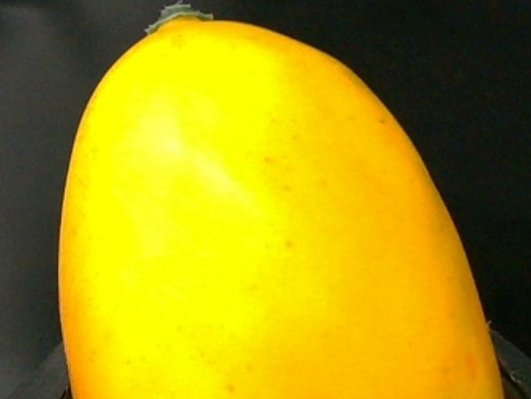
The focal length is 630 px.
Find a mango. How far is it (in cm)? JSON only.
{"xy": [284, 281], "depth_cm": 6.4}
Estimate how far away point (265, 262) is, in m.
0.06
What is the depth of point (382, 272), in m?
0.07
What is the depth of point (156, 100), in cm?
7.2
